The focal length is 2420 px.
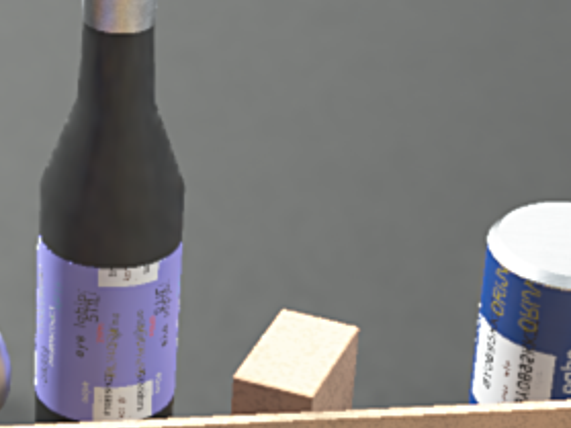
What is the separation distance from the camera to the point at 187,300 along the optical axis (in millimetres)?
1198

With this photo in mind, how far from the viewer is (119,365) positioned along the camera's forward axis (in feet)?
3.320

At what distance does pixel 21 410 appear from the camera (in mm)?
1102

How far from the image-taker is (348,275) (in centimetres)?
123.0

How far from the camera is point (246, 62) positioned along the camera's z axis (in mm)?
1447

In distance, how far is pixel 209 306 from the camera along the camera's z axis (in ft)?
3.917

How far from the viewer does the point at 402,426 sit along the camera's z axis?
98.4 centimetres
